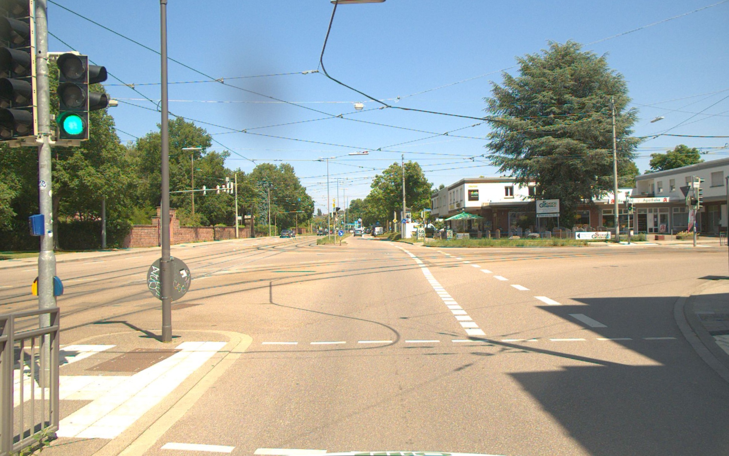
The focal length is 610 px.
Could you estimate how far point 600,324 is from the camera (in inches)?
377

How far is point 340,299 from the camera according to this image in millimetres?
13322

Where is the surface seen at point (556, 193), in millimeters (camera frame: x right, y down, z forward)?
(17999, -2803, 59281)

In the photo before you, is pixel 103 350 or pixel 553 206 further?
pixel 553 206

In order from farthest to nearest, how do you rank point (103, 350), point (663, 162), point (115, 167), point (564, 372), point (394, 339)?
1. point (663, 162)
2. point (115, 167)
3. point (394, 339)
4. point (103, 350)
5. point (564, 372)

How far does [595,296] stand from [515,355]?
650 centimetres

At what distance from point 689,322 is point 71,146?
9.05 metres

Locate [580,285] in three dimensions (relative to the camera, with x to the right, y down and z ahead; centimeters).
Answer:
(540, 149, 1577)

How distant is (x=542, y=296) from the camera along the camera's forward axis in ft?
43.9

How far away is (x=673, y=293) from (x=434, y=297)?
5296 millimetres

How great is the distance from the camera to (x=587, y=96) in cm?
5720

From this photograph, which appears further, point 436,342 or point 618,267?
point 618,267

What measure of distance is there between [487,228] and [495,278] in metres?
43.2

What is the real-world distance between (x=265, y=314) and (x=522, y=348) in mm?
5031

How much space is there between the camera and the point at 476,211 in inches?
2997

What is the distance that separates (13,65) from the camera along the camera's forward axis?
5.69 meters

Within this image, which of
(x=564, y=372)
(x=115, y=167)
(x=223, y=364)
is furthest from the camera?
(x=115, y=167)

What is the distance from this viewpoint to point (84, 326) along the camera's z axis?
991 centimetres

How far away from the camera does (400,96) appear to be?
34.3 metres

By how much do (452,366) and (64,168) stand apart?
4617 centimetres

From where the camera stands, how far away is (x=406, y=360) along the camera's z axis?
717cm

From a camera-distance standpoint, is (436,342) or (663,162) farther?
(663,162)

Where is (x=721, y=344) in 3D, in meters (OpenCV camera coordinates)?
(4.47, 1.46, 7.80)
